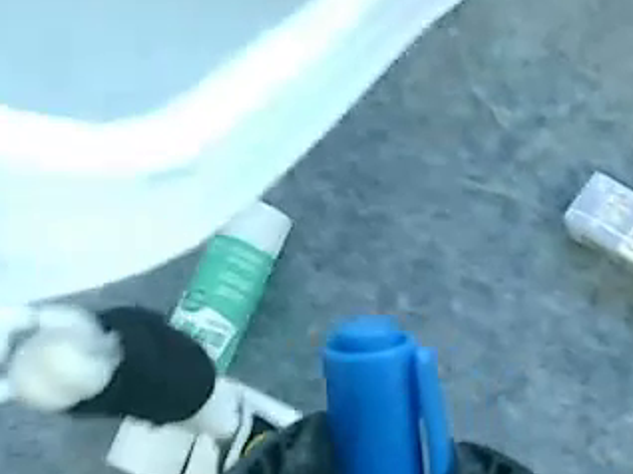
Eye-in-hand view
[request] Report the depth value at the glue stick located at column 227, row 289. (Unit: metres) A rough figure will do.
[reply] 0.25 metres or so.
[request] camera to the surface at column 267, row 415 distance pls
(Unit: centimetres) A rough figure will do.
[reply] 24 centimetres.
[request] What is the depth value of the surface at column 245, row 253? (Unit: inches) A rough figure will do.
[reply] About 10 inches from the camera.
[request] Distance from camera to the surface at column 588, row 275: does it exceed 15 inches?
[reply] no
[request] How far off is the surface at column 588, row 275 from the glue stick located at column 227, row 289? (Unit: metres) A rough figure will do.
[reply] Approximately 0.10 metres.
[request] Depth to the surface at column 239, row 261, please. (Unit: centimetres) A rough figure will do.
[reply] Somewhere near 25 centimetres.
